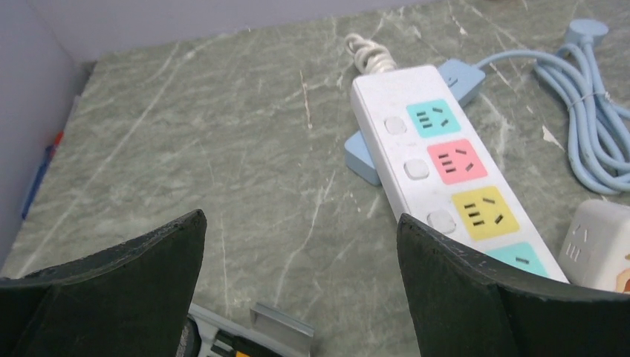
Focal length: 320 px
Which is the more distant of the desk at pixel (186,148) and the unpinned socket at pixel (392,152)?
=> the desk
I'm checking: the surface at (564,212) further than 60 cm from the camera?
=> no
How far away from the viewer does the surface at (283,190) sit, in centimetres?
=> roughly 29.3 cm
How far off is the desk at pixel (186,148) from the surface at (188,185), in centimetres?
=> roughly 5.0 cm
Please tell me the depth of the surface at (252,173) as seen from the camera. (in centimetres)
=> roughly 30.7 cm
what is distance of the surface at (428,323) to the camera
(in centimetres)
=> roughly 10.7 cm
